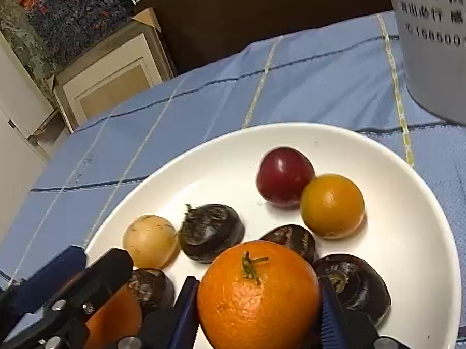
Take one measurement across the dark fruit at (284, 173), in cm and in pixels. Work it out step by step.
True size ≈ 3.8 cm
Edges: (268, 202), (298, 150)
Size in the image = √((298 − 268)² + (202 − 150)²) = 60 px
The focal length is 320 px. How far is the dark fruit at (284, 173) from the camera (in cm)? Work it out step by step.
Distance = focal length × true size ÷ size in the image = 320 × 3.8 ÷ 60 = 20.3 cm
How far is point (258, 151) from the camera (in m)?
0.246
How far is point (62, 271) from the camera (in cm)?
16.6
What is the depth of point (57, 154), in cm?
55.2
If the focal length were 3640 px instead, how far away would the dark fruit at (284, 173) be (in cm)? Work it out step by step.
Distance = focal length × true size ÷ size in the image = 3640 × 3.8 ÷ 60 = 230.5 cm
